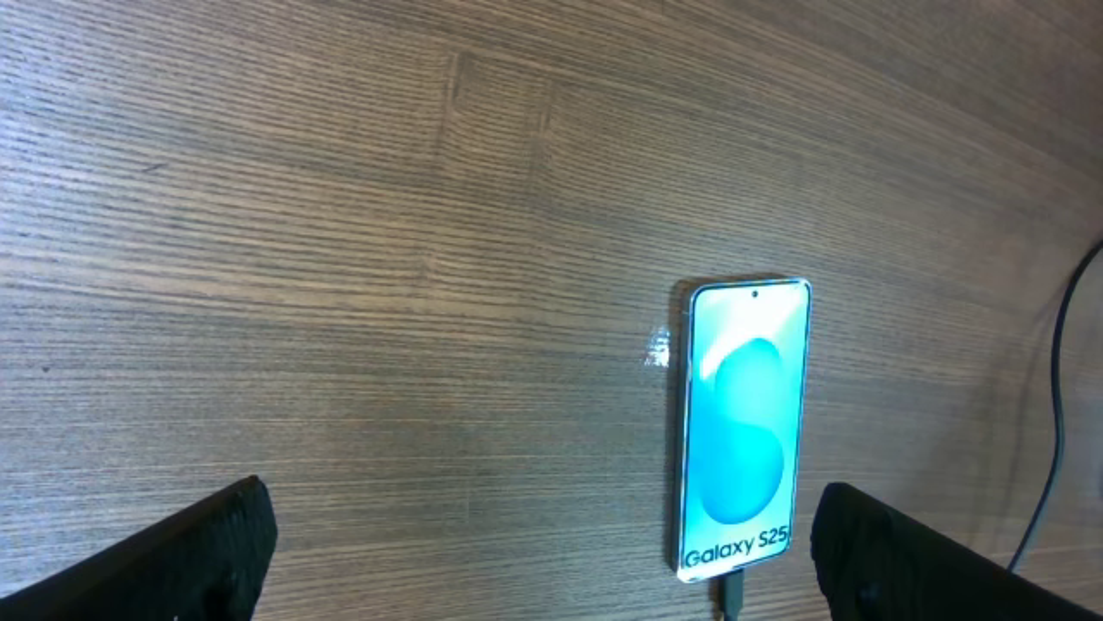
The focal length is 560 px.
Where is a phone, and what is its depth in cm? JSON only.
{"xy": [745, 337], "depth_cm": 25.8}
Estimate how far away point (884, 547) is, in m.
0.08
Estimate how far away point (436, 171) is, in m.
0.20
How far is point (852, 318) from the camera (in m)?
0.30
